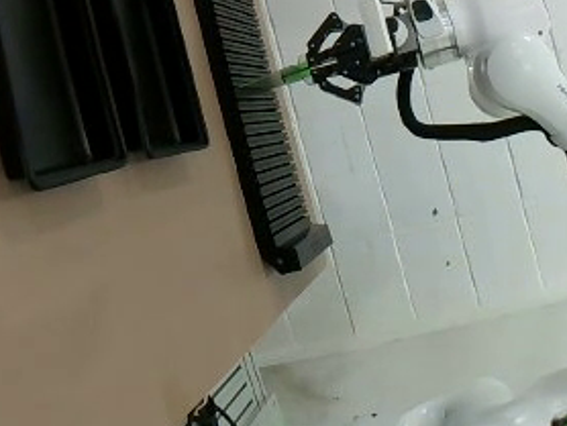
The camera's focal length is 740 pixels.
### Which is farther from the spot the photo was taken from, the surface at 37,249 or the surface at 498,7?
the surface at 498,7

### How far is the surface at 355,321 to the surface at 37,249 (feet)?
5.6 feet

### distance from camera to the surface at 70,243 (feet)?
1.8 feet

